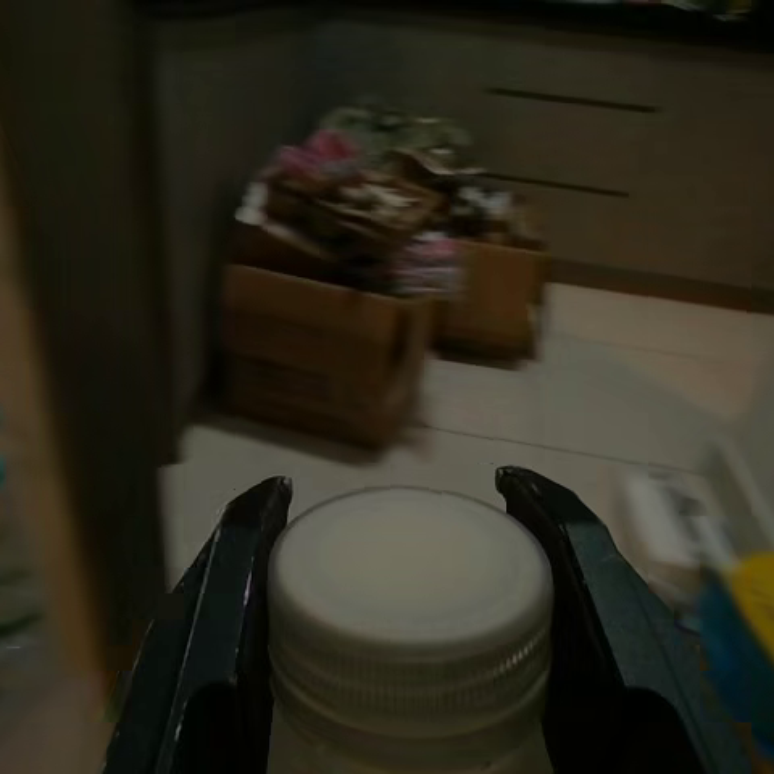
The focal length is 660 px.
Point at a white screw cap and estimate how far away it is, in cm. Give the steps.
Position in the image: (407, 597)
Endpoints: (271, 617), (549, 617)
Span in the image = 549 - 271 = 278 px
Actual span ≈ 3.1 cm
Distance from the camera = focal length * actual span / span in the image = 660 * 3.1 / 278 = 7.4 cm
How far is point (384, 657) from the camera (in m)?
0.067
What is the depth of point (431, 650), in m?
0.066
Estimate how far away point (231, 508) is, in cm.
9.4
